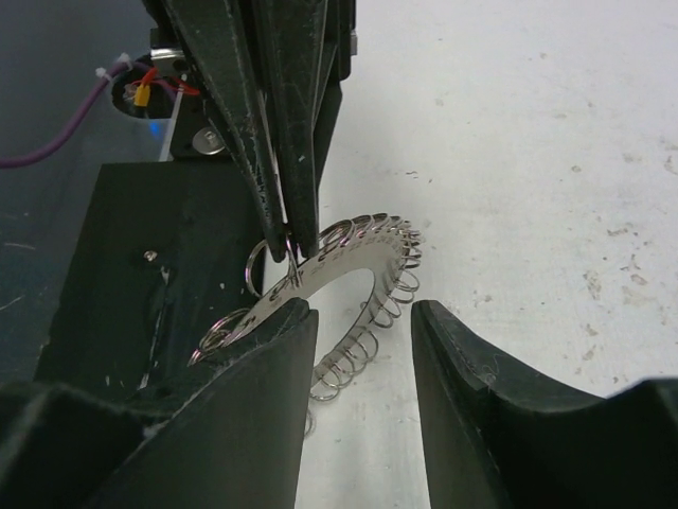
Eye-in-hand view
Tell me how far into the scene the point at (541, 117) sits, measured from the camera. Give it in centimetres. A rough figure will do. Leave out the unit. 38
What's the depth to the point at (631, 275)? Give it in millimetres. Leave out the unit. 304
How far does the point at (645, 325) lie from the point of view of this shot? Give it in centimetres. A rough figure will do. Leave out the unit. 29
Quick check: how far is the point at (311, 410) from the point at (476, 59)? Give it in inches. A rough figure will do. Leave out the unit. 14
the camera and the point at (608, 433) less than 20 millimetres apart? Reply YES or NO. NO
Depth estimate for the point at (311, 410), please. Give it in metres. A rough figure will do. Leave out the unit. 0.28
